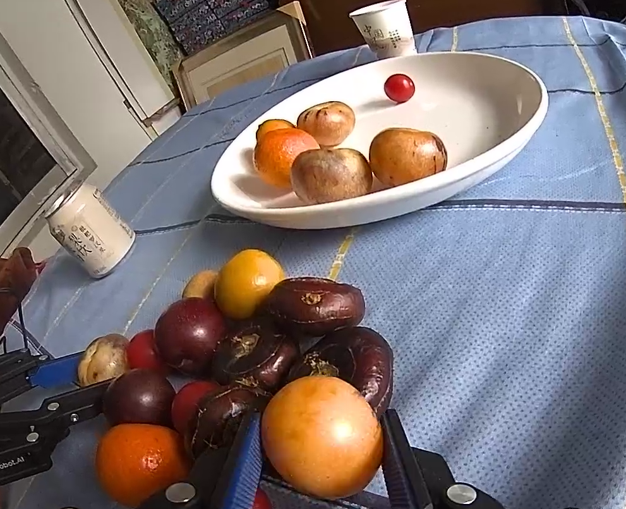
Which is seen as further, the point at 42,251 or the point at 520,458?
the point at 42,251

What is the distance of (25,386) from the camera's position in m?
0.196

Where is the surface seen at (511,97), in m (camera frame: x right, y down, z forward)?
(0.144, -0.123, 0.247)

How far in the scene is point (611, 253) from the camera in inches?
5.57

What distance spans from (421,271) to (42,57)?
1.620 m

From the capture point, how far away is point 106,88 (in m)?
1.333

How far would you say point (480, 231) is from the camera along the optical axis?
0.616ft

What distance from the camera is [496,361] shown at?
0.135 metres

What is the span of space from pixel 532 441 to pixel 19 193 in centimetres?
162.7

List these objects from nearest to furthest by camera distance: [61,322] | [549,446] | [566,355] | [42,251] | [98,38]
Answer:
[549,446] < [566,355] < [61,322] < [42,251] < [98,38]

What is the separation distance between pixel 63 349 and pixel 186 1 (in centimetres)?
165.3

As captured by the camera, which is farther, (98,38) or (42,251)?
(98,38)

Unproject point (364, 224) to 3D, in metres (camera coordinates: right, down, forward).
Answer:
(0.030, -0.018, 0.227)

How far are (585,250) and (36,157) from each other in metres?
1.650

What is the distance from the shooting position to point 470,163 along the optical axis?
17.2 cm

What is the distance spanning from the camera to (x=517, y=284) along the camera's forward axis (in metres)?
0.155

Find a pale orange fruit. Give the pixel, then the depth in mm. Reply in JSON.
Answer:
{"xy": [321, 437], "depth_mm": 94}

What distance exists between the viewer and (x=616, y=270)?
133 millimetres
